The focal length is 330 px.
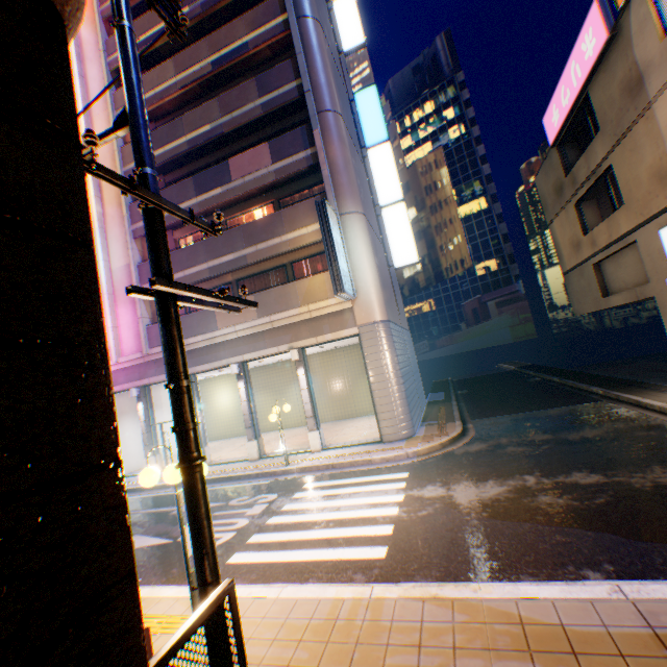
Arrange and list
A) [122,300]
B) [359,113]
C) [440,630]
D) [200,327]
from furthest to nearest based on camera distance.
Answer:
[359,113] → [122,300] → [200,327] → [440,630]

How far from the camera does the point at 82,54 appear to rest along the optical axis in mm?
18516

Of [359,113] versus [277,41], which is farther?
[359,113]

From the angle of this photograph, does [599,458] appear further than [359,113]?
No

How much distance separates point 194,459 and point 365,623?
288 cm

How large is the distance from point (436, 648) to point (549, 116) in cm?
2008

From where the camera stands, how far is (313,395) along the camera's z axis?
13.7 m

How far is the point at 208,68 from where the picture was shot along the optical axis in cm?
1552

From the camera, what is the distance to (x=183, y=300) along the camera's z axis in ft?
12.7

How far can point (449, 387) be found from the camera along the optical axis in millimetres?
25938

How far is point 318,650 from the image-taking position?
3676mm

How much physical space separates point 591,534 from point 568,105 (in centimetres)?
1616

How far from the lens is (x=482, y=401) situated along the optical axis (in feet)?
59.0

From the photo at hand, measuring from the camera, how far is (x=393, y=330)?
1373 cm

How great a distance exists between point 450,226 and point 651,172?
2610cm

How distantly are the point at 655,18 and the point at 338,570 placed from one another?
15.5 meters

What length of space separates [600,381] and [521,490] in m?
12.1

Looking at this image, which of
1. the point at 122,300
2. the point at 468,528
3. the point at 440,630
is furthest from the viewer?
the point at 122,300

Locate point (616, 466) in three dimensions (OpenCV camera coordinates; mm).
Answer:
(6009, 2822, 7082)

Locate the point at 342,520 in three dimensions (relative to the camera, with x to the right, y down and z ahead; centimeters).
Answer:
(19, 406, 723)

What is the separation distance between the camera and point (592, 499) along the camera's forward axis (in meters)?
5.98

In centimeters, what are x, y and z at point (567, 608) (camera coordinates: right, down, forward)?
(249, 293, 355)

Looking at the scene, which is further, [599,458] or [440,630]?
[599,458]
